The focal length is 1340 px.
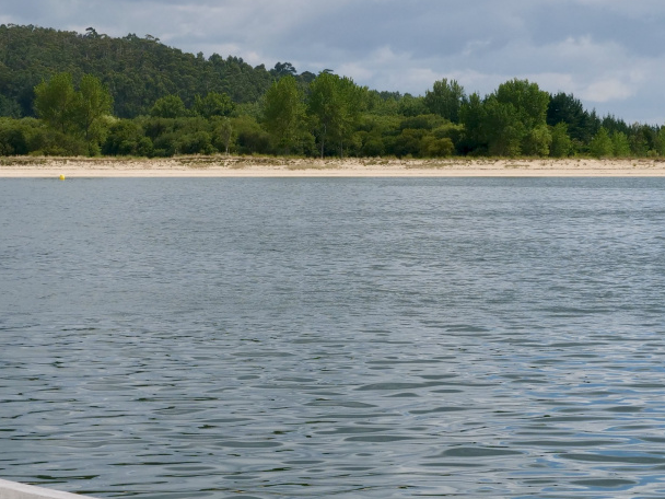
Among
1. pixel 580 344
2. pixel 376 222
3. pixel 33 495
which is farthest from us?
pixel 376 222

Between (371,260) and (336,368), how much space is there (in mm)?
22311

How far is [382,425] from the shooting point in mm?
16003

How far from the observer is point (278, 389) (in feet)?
61.3

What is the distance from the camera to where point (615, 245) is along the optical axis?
51139mm

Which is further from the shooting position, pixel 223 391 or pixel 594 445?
pixel 223 391

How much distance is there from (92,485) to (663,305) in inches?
761

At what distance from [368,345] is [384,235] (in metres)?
34.0

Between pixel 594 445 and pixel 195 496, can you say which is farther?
pixel 594 445

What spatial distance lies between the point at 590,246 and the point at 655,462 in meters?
37.0

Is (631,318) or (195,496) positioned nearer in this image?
(195,496)

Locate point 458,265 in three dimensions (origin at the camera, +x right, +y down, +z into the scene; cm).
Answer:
(389, 49, 4117)

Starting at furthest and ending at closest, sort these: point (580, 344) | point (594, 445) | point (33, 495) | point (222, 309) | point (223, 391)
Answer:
point (222, 309) → point (580, 344) → point (223, 391) → point (594, 445) → point (33, 495)

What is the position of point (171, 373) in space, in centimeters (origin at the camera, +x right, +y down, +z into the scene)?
(-242, 186, 1996)

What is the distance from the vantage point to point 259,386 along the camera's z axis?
61.8 ft

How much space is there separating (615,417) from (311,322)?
35.1 feet

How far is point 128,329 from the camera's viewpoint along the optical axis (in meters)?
25.1

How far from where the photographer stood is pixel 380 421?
16237 millimetres

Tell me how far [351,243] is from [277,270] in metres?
13.2

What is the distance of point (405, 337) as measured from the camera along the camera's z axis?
2411cm

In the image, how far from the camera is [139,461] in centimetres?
1398

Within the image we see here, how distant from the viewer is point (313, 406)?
17.3 metres

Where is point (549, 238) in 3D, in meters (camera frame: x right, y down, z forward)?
(9.12, -0.48, 56.14)
